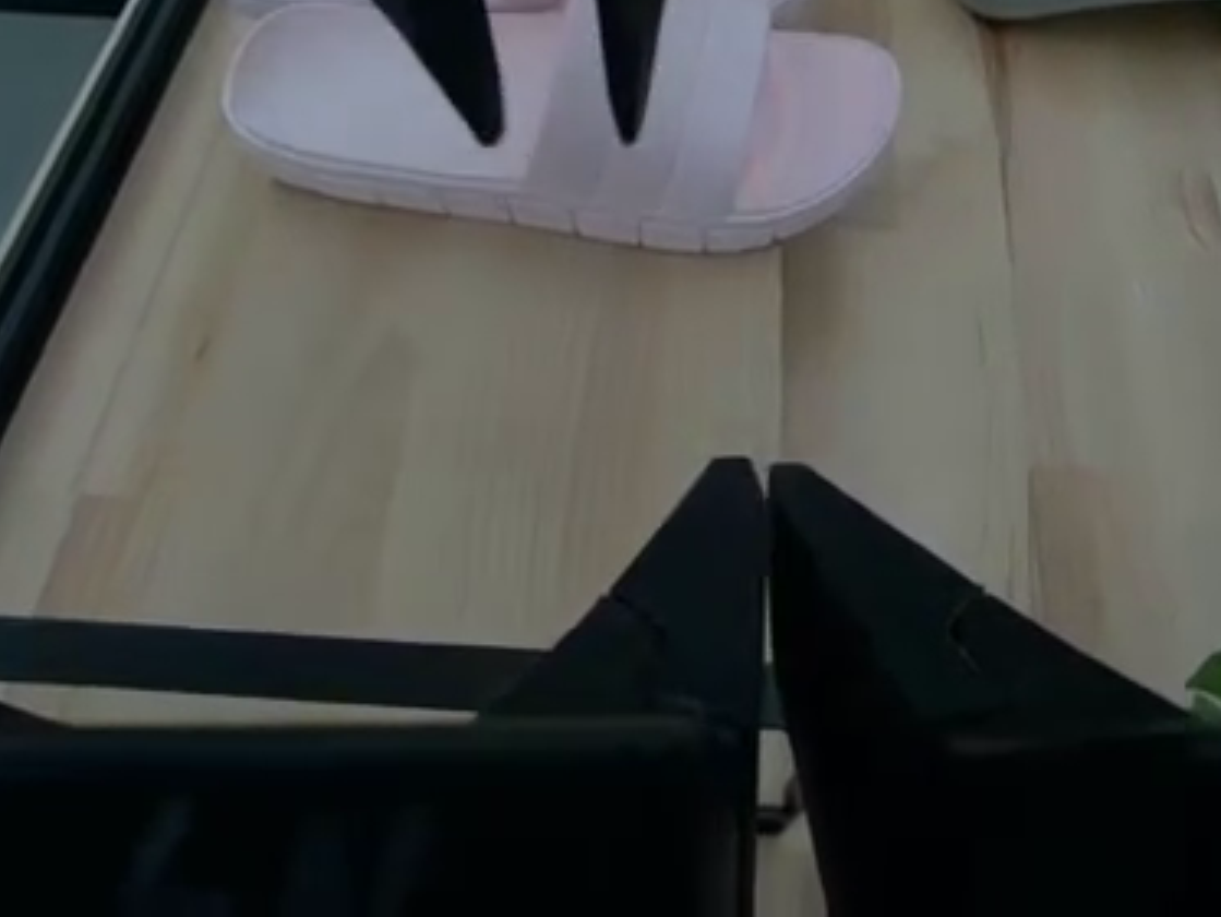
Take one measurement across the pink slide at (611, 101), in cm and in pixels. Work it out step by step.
Real size ≈ 24.9 cm
Edges: (246, 42), (889, 146)
Size in pixels = sqrt((889 - 246)^2 + (146 - 42)^2) = 651 px
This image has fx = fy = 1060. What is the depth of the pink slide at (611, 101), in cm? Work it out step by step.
Distance = focal length * real size / size in pixels = 1060 * 24.9 / 651 = 40.5 cm
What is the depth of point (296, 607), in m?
0.329
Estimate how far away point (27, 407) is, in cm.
40.8
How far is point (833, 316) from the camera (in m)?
0.428
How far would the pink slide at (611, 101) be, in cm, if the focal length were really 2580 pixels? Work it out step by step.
Distance = focal length * real size / size in pixels = 2580 * 24.9 / 651 = 98.7 cm
